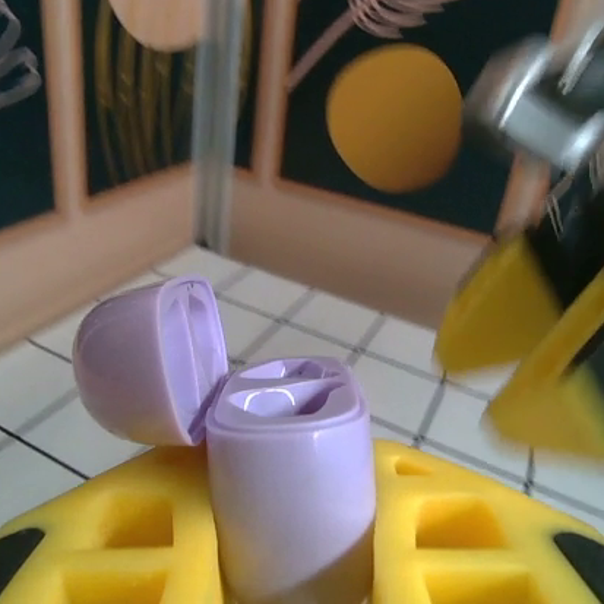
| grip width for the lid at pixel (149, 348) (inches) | 0.9 |
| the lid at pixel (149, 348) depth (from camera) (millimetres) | 71 |
